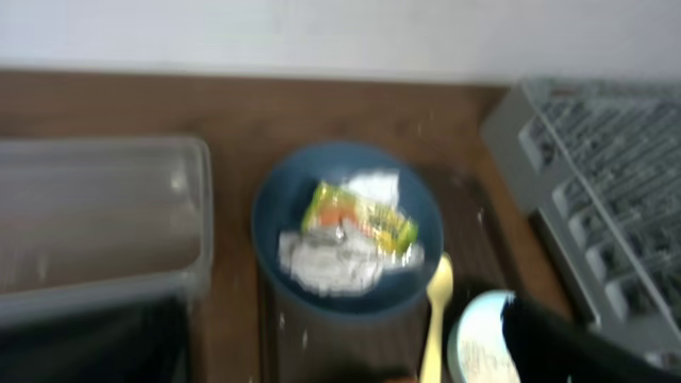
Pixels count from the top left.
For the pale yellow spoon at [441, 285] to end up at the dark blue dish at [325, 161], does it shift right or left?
left
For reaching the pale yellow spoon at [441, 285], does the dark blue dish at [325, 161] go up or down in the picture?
down
